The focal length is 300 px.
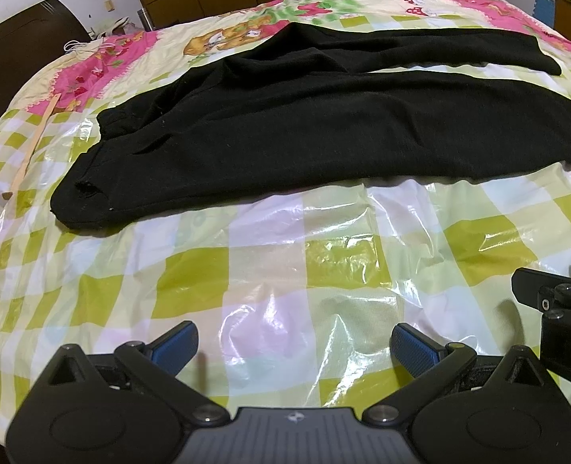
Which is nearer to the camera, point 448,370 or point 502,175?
point 448,370

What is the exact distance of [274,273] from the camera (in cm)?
20.9

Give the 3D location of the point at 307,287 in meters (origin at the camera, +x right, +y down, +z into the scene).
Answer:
(0.014, 0.035, 0.187)

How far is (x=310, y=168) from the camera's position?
9.77 inches

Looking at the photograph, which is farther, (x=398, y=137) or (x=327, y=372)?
(x=398, y=137)

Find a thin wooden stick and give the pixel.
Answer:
(34, 146)

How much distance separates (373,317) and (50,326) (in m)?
0.307

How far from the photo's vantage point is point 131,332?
0.195 metres

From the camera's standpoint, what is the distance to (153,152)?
0.334 meters

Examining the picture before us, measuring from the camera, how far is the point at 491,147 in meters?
0.235

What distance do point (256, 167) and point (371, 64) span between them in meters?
0.244

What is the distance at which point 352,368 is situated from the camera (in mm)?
149

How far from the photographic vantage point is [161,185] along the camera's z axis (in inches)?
11.47

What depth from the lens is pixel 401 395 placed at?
63 mm

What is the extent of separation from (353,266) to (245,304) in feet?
0.256

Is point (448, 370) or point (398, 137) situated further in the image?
point (398, 137)

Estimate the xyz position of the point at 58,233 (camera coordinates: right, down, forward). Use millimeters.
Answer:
(-312, -4, 322)

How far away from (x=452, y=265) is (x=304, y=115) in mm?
218
